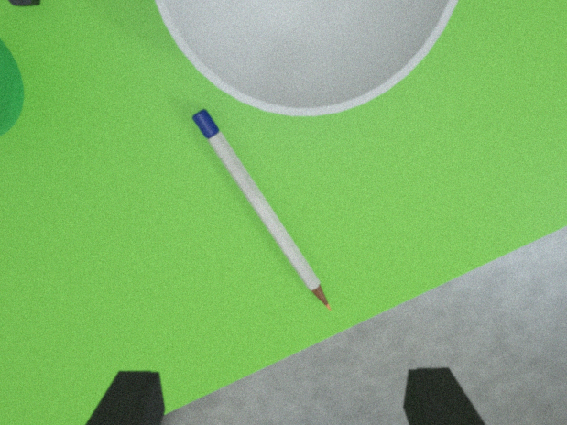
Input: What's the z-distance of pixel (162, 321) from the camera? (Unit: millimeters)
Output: 230
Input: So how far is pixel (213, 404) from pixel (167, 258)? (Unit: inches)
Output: 53.8
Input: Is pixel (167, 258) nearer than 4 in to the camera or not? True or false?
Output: false
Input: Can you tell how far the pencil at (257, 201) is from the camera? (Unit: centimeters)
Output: 19.5
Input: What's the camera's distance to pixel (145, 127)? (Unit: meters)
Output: 0.189
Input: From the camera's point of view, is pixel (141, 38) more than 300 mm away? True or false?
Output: false
